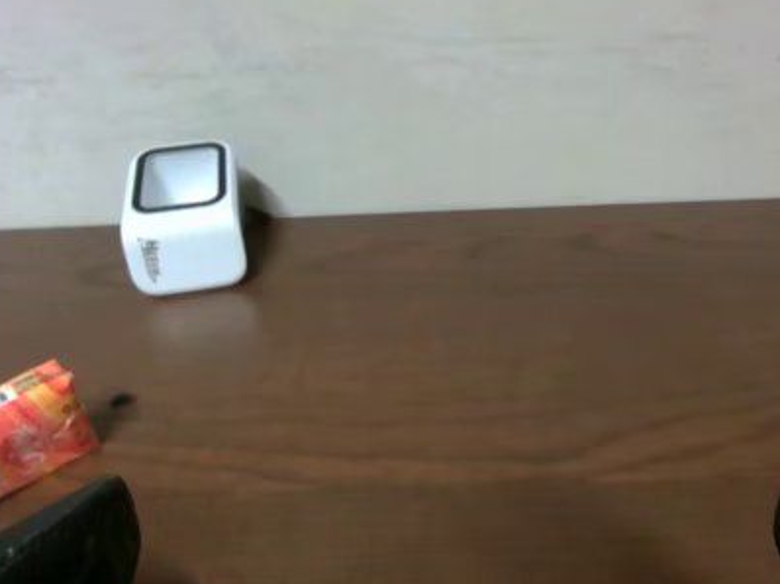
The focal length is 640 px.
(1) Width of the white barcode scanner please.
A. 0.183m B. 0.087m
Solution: B.
